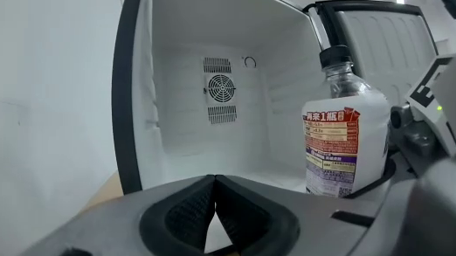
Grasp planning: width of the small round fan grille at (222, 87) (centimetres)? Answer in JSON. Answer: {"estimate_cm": 8.2}
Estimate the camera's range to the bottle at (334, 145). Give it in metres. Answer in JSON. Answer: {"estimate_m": 0.080}
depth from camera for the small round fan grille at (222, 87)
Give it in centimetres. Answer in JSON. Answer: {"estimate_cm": 38.1}
